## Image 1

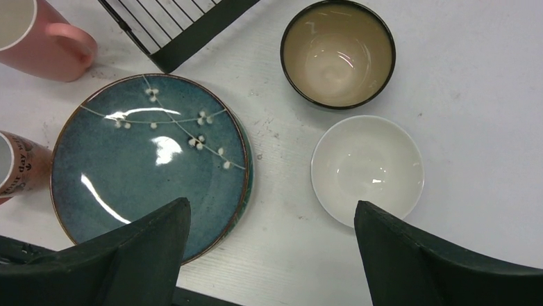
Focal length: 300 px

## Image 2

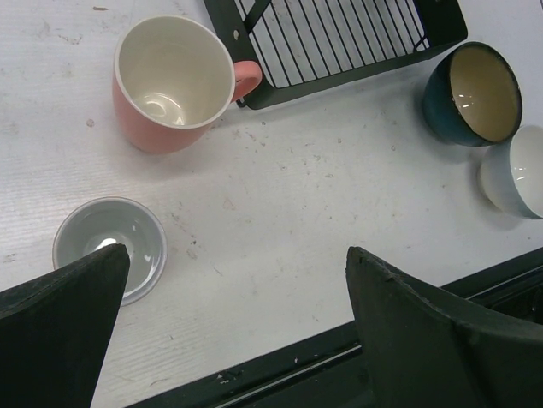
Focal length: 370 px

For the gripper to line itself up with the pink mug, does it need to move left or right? Left
